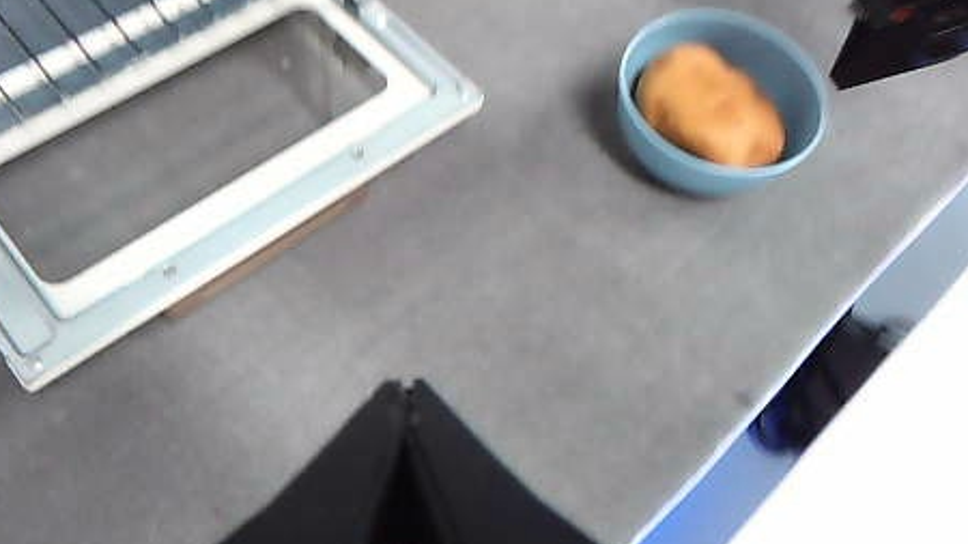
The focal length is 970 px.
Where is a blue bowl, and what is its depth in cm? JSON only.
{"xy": [753, 44], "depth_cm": 59.3}
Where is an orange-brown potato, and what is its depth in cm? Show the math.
Pixel: (700, 102)
Opposite edges: (651, 64), (776, 159)
Apparent size = sqrt((776 - 651)^2 + (159 - 64)^2) = 157 px
True size ≈ 8.9 cm
Depth = focal length * true size / apparent size = 970 * 8.9 / 157 = 55.0 cm
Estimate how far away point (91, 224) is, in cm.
54.8
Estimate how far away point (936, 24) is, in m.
0.49
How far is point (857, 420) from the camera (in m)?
0.52
